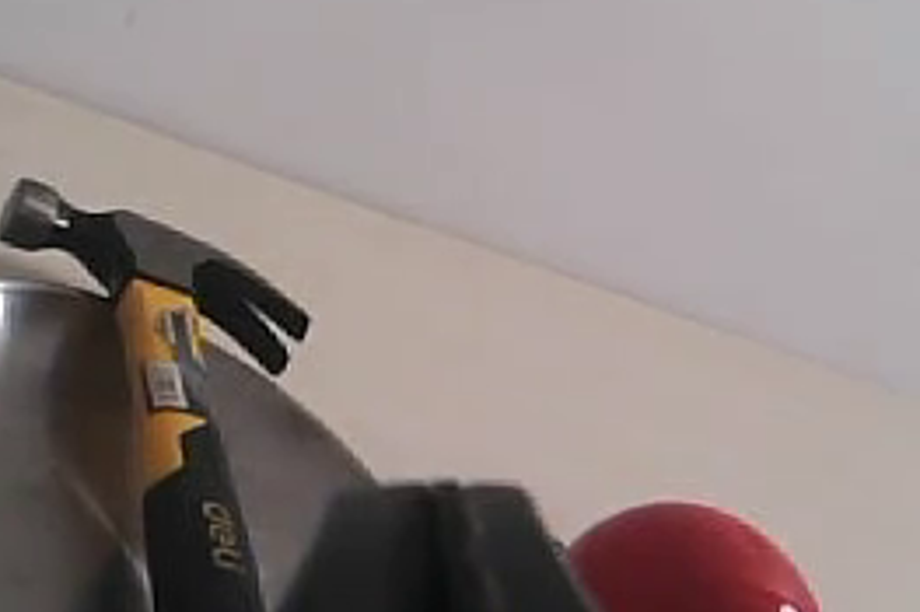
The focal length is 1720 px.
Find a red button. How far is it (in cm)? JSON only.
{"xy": [697, 592], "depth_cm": 52.4}
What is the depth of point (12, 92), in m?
0.70
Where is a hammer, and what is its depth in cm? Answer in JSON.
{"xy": [162, 278], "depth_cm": 56.7}
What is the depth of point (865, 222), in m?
0.87
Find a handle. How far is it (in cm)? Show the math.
Pixel: (208, 610)
Endpoints: (142, 509), (235, 495)
Apparent size = √((235 − 142)² + (509 − 495)²) = 94 px
Physical size ≈ 2.6 cm
Distance from the camera = focal length × physical size / apparent size = 1720 × 2.6 / 94 = 47.6 cm
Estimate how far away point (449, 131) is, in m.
0.78
